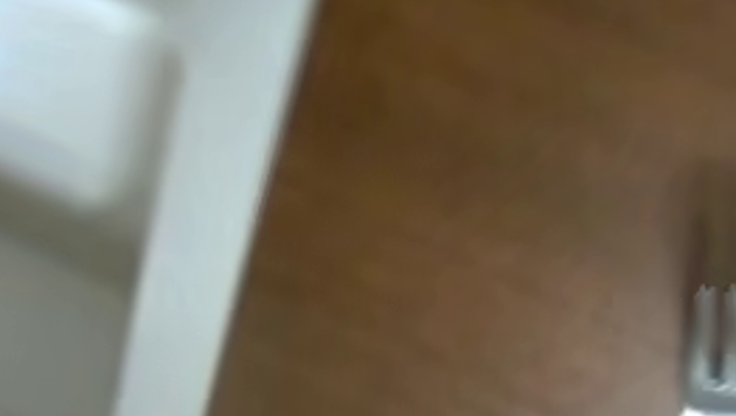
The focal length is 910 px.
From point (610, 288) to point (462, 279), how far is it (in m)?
0.032

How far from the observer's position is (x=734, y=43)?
6.46 inches

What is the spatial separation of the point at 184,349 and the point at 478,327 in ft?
0.229

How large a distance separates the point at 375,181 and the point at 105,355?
0.249ft

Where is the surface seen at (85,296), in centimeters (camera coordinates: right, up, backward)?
(-6.9, -2.2, -22.8)

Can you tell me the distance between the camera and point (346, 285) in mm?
212

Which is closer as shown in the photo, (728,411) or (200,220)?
(200,220)

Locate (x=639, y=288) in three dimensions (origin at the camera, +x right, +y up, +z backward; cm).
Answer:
(5.7, -1.7, -18.7)

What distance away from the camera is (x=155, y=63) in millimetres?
204

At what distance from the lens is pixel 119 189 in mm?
220

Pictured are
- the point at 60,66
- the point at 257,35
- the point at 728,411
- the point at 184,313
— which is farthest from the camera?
the point at 60,66

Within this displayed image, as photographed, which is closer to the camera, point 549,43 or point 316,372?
point 549,43

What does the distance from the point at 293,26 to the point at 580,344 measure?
10.0 cm

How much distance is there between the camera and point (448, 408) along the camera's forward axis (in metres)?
0.214

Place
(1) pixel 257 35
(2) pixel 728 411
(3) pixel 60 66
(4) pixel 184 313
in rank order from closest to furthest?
(1) pixel 257 35 < (4) pixel 184 313 < (2) pixel 728 411 < (3) pixel 60 66

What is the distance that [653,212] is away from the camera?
181 mm

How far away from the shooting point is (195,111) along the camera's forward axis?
147 mm

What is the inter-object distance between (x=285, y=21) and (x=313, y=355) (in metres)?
0.107

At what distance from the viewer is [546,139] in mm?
183

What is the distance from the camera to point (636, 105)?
17.4cm

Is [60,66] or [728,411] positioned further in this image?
[60,66]

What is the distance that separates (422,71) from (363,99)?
15 mm

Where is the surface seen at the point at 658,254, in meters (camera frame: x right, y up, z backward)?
(0.060, -0.010, -0.183)
